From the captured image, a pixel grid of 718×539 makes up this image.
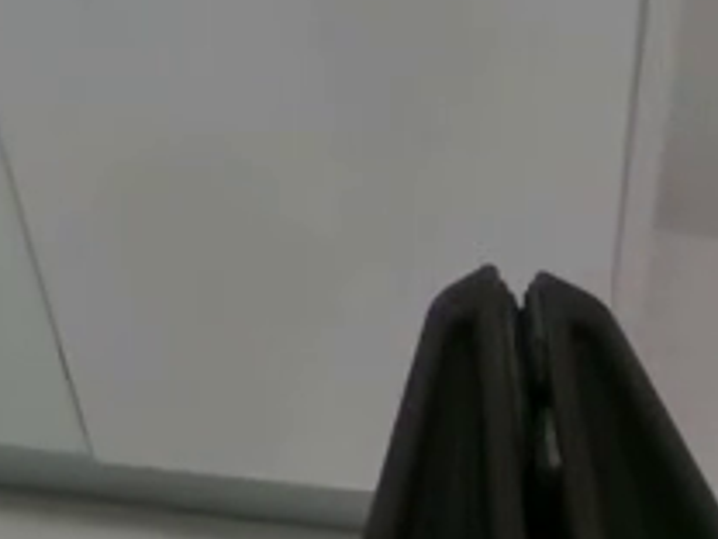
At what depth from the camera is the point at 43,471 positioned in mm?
976

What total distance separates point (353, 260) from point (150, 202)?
133 mm

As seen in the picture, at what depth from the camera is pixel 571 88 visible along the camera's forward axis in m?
0.619

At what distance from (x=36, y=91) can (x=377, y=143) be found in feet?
0.691

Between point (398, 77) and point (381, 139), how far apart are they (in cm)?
4.1

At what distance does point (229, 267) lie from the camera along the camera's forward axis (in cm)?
74.9

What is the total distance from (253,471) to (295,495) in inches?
2.24

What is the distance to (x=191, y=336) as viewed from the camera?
79.8 cm

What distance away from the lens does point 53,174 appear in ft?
2.418

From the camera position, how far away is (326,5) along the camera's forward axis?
624mm

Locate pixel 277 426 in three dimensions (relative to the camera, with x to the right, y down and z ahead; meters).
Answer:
(-0.057, 0.118, 0.835)

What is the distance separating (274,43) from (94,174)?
159 mm

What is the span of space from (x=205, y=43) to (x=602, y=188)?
24.0 cm

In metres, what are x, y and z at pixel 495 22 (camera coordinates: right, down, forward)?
(0.074, -0.129, 0.607)

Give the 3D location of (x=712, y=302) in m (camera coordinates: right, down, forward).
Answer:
(0.359, 0.035, 1.121)

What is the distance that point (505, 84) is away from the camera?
629 millimetres

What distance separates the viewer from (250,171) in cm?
70.0

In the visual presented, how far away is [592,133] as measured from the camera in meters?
0.633
